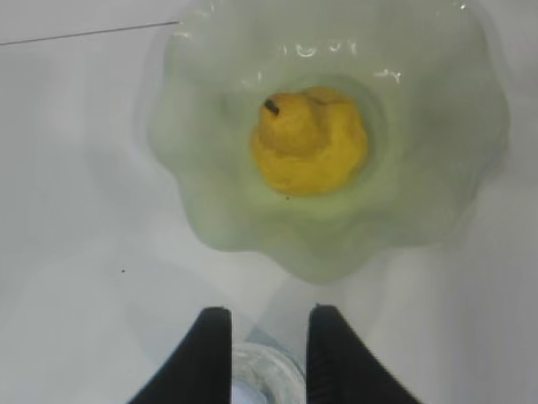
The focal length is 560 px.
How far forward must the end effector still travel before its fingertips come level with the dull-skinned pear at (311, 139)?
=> 8.4 inches.
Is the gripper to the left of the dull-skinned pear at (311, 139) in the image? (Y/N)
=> Y.
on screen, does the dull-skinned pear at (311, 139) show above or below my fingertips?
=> Above.
